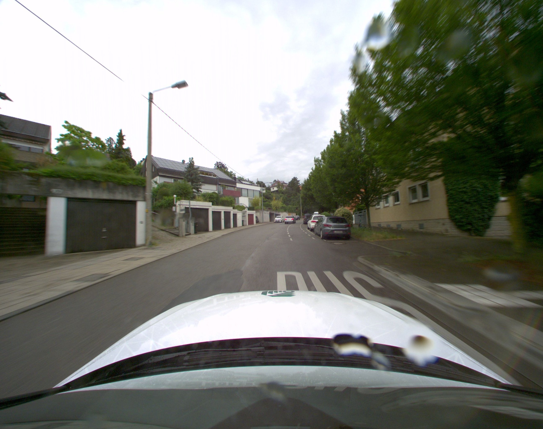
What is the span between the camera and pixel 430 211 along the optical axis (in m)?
12.4

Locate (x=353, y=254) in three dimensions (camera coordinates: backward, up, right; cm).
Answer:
(-771, -154, 295)

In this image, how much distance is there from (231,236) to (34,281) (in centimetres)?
1059

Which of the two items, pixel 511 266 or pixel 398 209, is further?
pixel 398 209

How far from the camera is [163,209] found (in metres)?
19.7

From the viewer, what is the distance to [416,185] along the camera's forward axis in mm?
13731

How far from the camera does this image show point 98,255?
8224 mm

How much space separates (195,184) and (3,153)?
24650 millimetres

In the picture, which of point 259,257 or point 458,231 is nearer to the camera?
point 259,257

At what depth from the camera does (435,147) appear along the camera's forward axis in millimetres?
5923

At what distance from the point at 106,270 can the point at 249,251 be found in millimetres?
4631

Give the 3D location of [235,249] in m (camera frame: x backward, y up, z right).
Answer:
(-9.16, -1.60, -1.78)

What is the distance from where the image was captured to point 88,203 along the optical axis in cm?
915

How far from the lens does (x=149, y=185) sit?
34.1 ft

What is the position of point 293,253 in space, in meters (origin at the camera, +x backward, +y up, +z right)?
(-7.91, -1.55, 0.71)

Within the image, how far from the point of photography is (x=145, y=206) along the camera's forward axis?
1048 cm

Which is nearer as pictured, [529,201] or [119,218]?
[529,201]

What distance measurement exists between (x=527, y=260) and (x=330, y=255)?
4908 millimetres

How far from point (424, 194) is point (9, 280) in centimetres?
2028

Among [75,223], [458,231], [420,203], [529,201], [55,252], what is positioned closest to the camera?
[529,201]

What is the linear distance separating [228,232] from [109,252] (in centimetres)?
970

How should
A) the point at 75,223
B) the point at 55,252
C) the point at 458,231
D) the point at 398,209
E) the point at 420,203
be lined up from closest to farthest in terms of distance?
the point at 55,252 < the point at 75,223 < the point at 458,231 < the point at 420,203 < the point at 398,209

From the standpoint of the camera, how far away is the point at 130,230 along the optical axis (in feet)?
33.1
